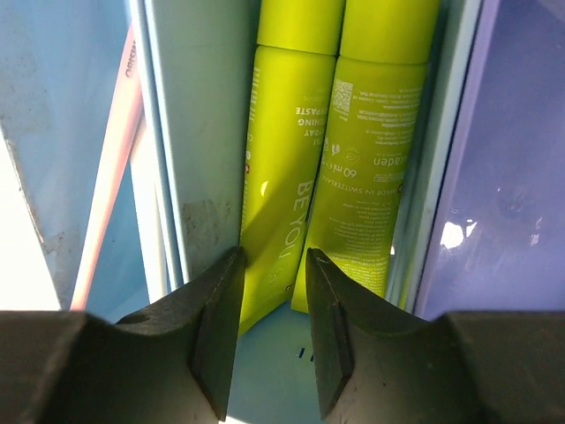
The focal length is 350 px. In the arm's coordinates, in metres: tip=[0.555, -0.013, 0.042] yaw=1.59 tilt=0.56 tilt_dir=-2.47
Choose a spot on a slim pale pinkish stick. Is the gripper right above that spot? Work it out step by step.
Slim pale pinkish stick: at (113, 172)
Spot straight below the gripper: (273, 254)
Gap right in the image ≈ -0.069 m
Gap up in the image ≈ 0.031 m
Image right, in the arm's axes = (cos(yaw), sin(yaw)) = (cos(1.59), sin(1.59)) = (-0.019, 1.000)
Image up, in the arm's axes = (-sin(yaw), cos(yaw)) = (-1.000, -0.019)
Move = gap right · image right + gap up · image up = -0.069 · (-0.019, 1.000) + 0.031 · (-1.000, -0.019) = (-0.030, -0.070) m
New position = tip + move = (0.555, -0.013) + (-0.030, -0.070) = (0.525, -0.083) m
Length of the move = √((-0.030)² + (-0.070)²) = 0.076 m
Lined up (within 0.02 m)? 0.076 ≥ 0.02, so no
